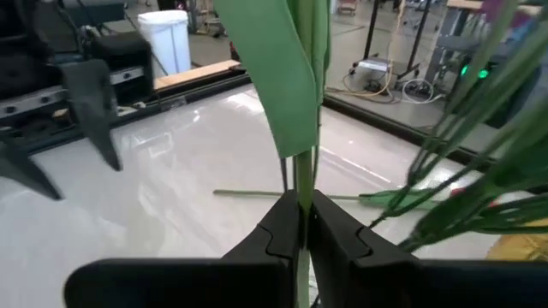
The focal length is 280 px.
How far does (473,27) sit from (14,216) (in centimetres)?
333.1

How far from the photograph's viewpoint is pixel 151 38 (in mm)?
2746

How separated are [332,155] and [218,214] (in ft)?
0.652

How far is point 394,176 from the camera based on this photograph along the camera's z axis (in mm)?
393

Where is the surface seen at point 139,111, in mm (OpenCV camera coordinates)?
(-254, -80, 505)

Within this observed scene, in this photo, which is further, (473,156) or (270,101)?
(473,156)

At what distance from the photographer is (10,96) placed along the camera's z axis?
181 millimetres

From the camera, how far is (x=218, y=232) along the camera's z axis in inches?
12.05

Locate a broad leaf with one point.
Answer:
(282, 77)

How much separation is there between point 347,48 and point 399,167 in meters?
3.916

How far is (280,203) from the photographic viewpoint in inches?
3.55

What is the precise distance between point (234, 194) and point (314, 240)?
0.915ft

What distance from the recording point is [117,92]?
23.1cm

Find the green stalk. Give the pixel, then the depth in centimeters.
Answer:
(305,174), 9.3 centimeters

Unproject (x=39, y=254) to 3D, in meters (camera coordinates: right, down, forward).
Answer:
(-0.241, 0.101, 0.277)

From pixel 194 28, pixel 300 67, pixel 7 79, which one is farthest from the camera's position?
pixel 194 28

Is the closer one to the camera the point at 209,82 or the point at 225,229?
the point at 225,229

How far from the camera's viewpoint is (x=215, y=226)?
31.3cm

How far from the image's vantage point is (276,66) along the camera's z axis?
7.8cm
